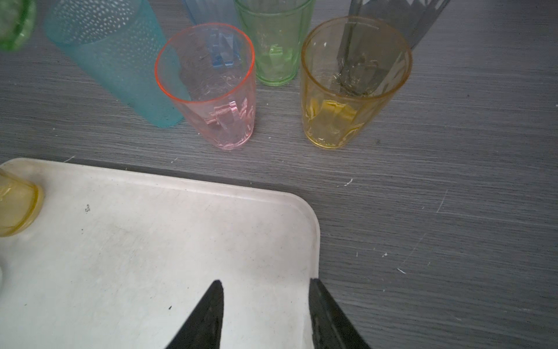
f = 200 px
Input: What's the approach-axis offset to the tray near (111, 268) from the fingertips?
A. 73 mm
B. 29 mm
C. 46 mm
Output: A
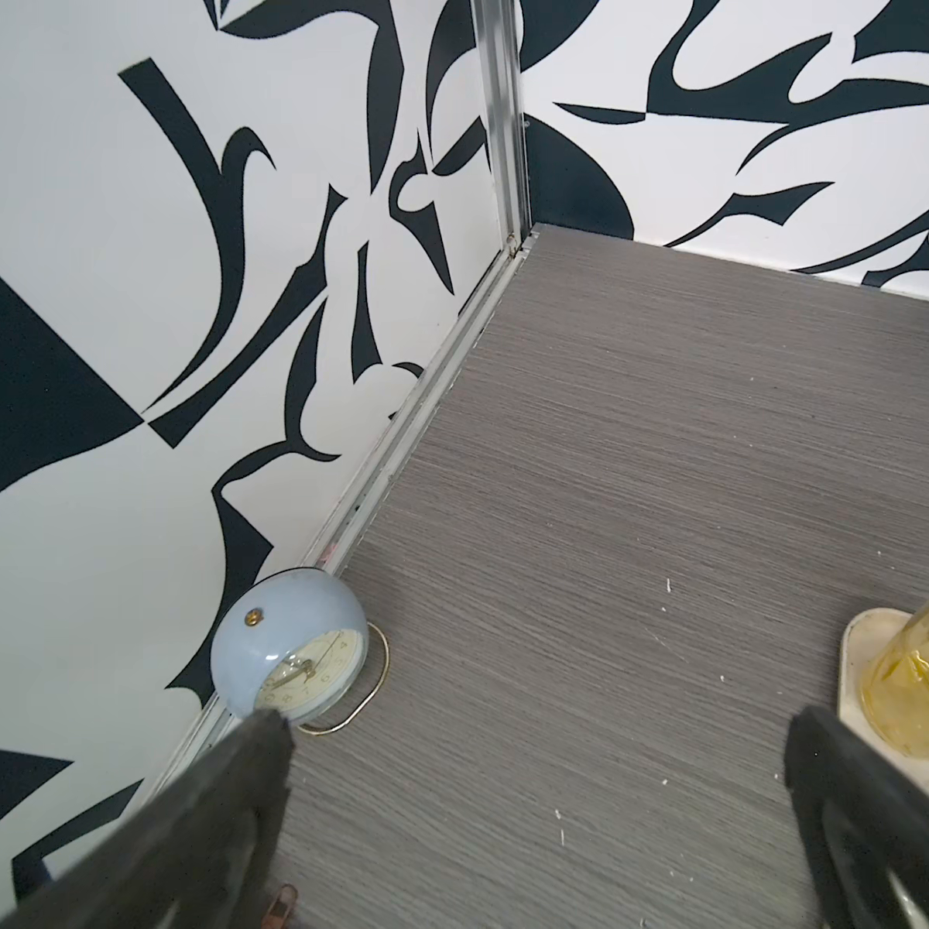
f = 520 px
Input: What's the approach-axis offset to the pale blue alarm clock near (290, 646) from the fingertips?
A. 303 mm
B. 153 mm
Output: B
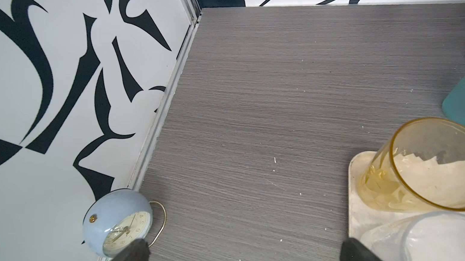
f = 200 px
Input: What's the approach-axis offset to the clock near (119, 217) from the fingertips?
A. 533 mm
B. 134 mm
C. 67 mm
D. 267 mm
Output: B
